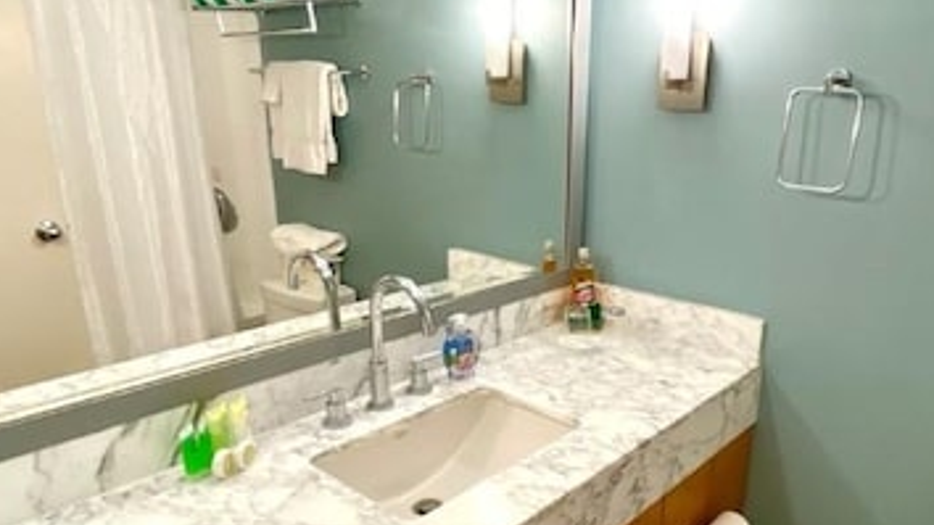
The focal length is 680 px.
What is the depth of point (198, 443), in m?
1.191
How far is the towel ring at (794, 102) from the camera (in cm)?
148.6
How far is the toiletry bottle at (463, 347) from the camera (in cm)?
163.3
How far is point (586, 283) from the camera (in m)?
1.941
